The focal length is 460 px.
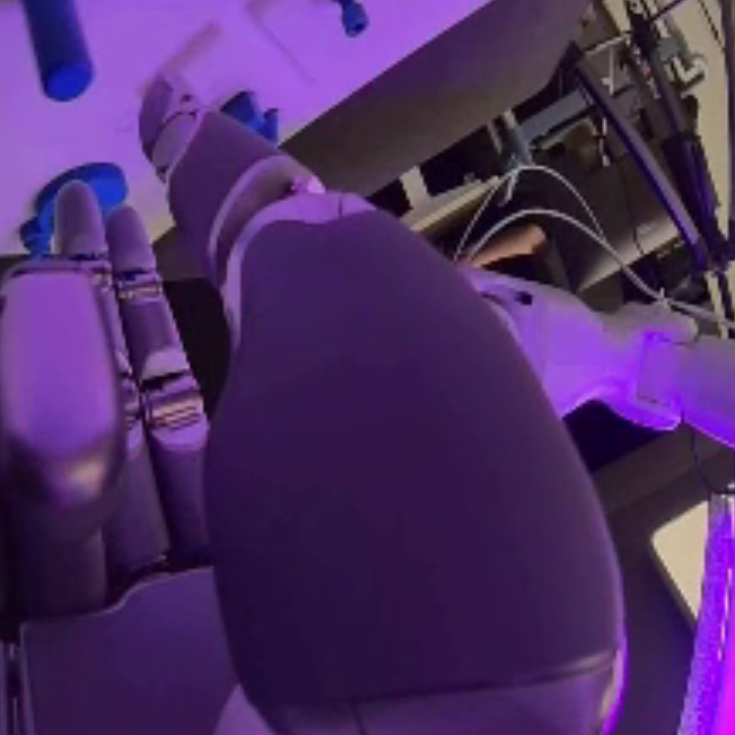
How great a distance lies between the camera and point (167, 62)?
18.1 cm

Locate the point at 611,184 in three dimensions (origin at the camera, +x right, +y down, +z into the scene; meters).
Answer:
(0.897, -0.486, 1.498)

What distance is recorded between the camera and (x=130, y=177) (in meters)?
0.26

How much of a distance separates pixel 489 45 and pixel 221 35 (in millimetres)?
302

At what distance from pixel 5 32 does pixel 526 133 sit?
5.013 feet

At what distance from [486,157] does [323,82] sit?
1602 millimetres

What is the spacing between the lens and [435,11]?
0.885 feet

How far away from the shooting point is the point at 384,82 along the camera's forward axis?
1.149 feet

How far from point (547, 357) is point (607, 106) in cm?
45.3

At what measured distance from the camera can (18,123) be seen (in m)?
0.15

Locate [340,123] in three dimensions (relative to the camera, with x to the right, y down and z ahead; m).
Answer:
(-0.019, -0.172, 0.381)

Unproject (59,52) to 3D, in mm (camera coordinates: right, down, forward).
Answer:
(-77, -65, 86)

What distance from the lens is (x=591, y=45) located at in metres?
0.64

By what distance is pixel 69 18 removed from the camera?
88 mm

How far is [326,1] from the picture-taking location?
198 mm

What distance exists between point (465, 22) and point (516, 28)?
0.10m

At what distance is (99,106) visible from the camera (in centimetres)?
17.8

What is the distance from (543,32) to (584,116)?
1275 millimetres
